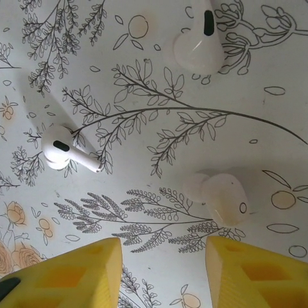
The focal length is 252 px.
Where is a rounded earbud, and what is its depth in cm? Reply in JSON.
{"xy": [223, 199], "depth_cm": 9.9}
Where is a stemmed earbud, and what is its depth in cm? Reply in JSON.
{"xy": [69, 152], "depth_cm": 11.7}
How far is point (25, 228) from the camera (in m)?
0.169
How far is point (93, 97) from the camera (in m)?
0.119
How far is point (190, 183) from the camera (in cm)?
11.1
